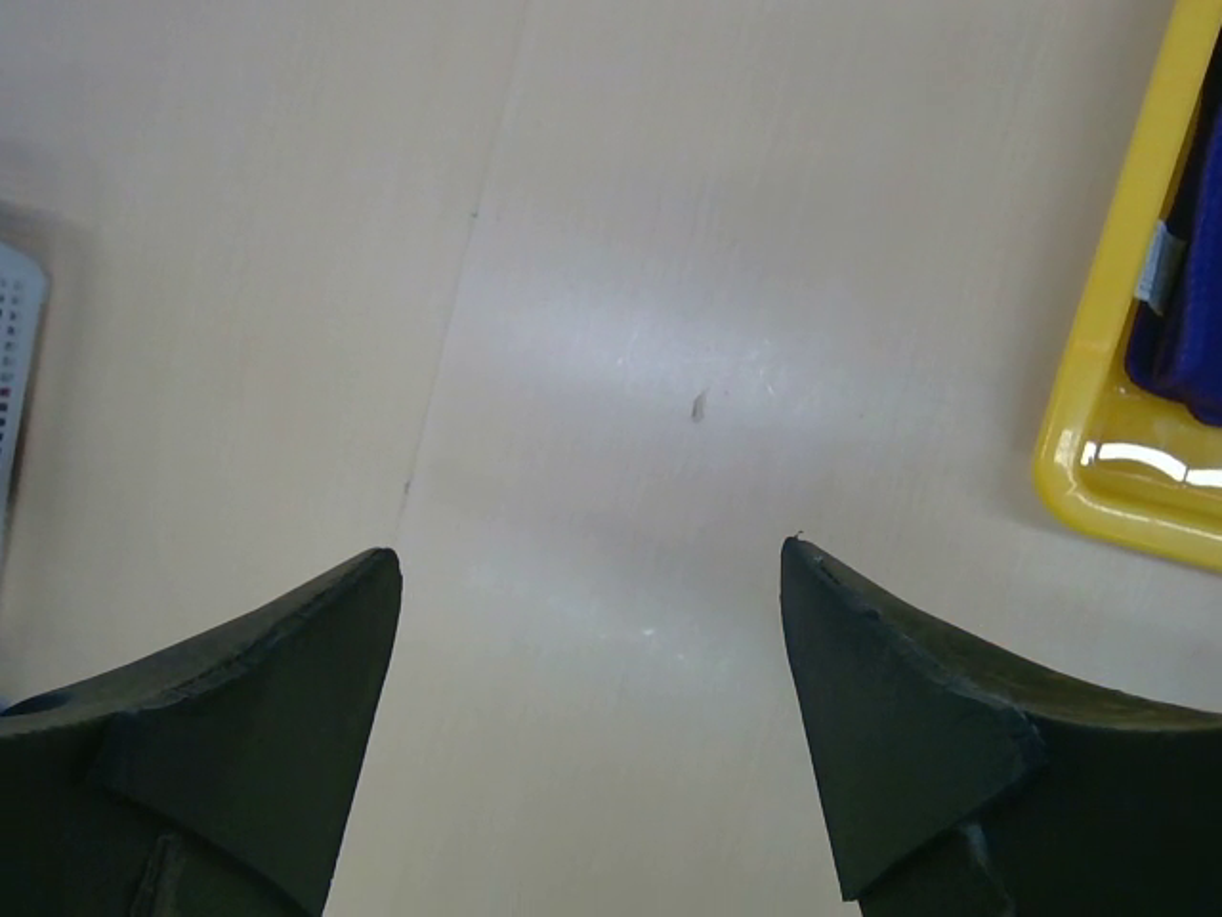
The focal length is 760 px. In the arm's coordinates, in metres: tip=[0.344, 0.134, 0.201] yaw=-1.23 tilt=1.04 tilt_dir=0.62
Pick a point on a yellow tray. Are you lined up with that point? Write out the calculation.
Yellow tray: at (1129, 459)
Going straight down, the gripper lands at: (784, 548)
Error right in the picture ≈ 0.116 m
Error up in the picture ≈ 0.028 m
Picture right, in the arm's axes = (cos(yaw), sin(yaw)) = (cos(-1.23), sin(-1.23)) = (0.334, -0.942)
Picture up, in the arm's axes = (-sin(yaw), cos(yaw)) = (0.942, 0.334)
Move = error right × picture right + error up × picture up = 0.116 × (0.334, -0.942) + 0.028 × (0.942, 0.334) = (0.065, -0.100) m
New position = tip + move = (0.344, 0.134) + (0.065, -0.100) = (0.409, 0.034) m
Length of the move = √(0.065² + (-0.100)²) = 0.119 m
Lined up (within 0.02 m)? 0.119 ≥ 0.02, so no
